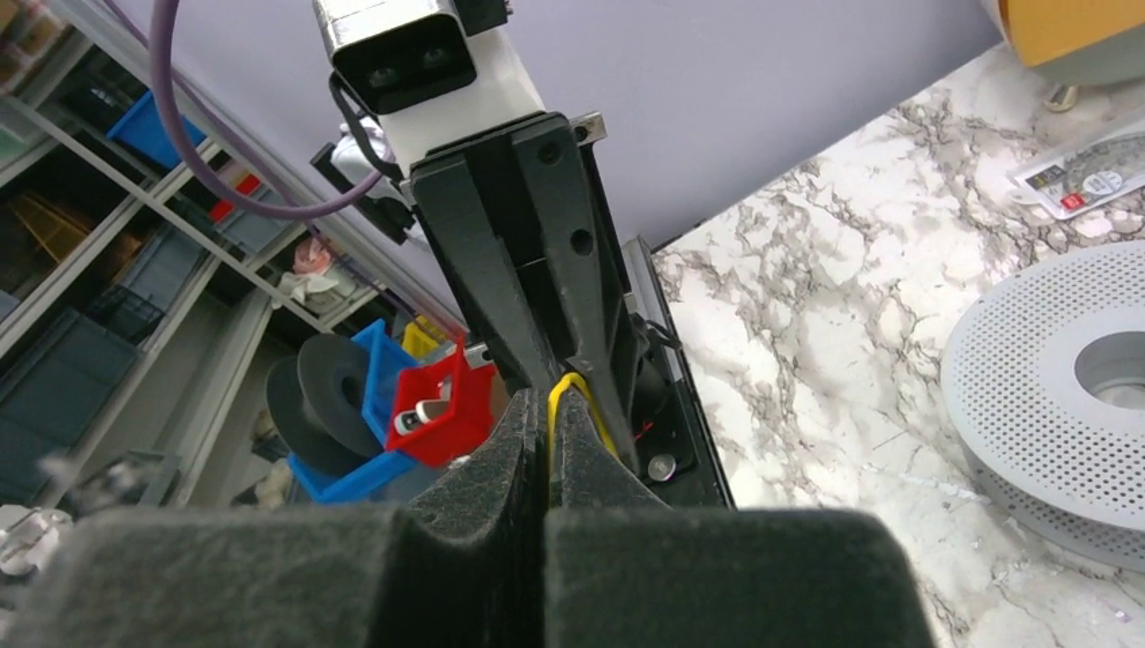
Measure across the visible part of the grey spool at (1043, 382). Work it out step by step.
Real size ≈ 18.5 cm
Edge pixels: (1043, 262), (1043, 535)
Size in pixels = 535 − 262 = 273 px
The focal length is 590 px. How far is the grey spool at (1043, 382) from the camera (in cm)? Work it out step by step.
Distance from the camera = focal length × real size / size in pixels = 590 × 18.5 / 273 = 40.0 cm
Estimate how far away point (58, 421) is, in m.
1.574
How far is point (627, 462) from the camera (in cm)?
19.7
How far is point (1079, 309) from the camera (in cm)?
37.7
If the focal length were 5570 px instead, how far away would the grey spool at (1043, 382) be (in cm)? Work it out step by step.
Distance from the camera = focal length × real size / size in pixels = 5570 × 18.5 / 273 = 377.5 cm
